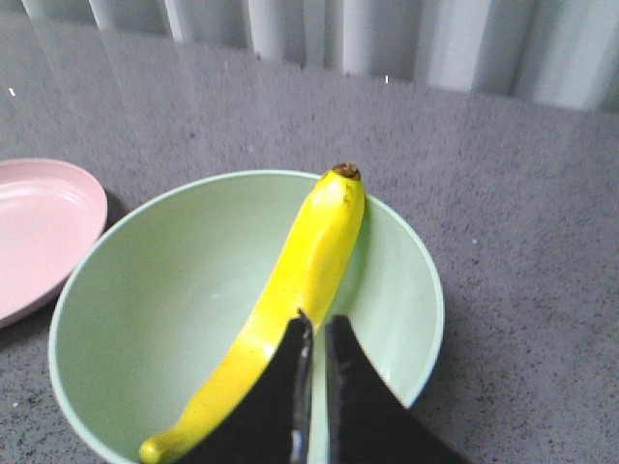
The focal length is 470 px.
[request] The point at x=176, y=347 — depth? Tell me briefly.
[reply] Around 12 in.
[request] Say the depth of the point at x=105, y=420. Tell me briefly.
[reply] The point at x=105, y=420 sits about 8 in away.
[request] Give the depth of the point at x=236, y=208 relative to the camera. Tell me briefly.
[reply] 13 in, roughly.
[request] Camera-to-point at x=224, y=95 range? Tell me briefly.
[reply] 23 in, roughly.
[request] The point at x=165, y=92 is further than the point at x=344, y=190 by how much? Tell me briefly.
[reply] Estimated 13 in.
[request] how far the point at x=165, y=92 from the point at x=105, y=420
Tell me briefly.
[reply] Close to 18 in.
